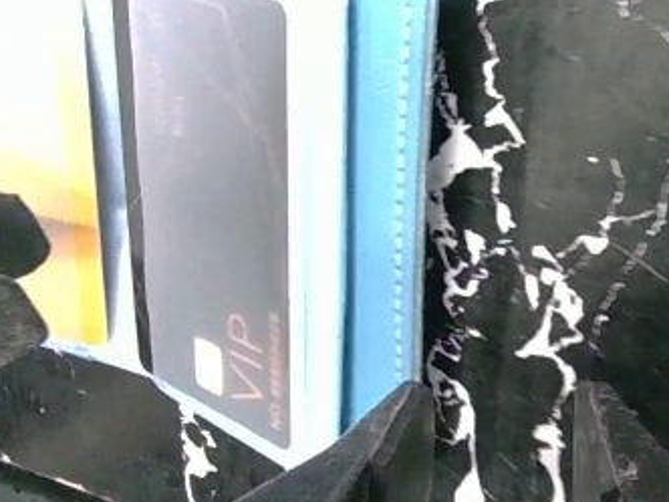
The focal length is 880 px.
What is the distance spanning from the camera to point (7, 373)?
270 mm

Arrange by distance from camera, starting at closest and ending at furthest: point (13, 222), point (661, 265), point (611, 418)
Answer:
point (611, 418), point (661, 265), point (13, 222)

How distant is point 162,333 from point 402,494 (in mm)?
90

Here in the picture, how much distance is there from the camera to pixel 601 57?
14.1 centimetres

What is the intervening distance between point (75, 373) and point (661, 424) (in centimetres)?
16.1

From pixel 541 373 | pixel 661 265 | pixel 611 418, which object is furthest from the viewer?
pixel 541 373

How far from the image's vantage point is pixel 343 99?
0.15 metres

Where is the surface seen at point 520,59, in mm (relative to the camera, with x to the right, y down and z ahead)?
(32, -33, 151)

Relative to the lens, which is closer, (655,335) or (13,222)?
(655,335)

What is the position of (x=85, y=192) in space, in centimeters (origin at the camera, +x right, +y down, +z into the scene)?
(-5.2, -1.2, 21.0)

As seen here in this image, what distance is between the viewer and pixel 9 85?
210 mm

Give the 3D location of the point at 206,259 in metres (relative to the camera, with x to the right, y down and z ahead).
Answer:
(-0.024, 0.002, 0.184)

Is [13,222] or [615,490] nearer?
[615,490]

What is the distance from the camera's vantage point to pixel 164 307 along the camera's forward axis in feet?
0.66

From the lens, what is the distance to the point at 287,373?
0.570 ft

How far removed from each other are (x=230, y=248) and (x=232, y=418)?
3.7cm

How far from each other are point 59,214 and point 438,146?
0.311 feet

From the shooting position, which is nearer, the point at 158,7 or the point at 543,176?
the point at 543,176

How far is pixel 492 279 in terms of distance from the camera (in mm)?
165

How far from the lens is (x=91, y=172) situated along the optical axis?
20.6 centimetres

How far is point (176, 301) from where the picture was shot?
196 mm
